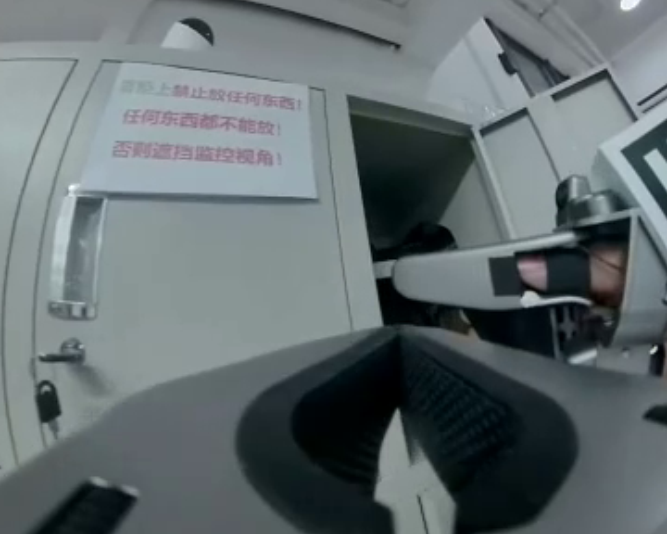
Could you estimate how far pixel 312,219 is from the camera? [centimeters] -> Around 26.7 cm.
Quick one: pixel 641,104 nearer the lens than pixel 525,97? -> no
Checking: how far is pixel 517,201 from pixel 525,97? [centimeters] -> Looks like 193.4 cm.
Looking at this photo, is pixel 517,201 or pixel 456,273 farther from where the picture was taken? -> The farther one is pixel 517,201.
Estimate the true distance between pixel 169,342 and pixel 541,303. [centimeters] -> approx 24.1 cm
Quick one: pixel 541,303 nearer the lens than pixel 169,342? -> yes
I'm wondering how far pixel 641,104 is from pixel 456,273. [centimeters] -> I'd say 636.7 cm.
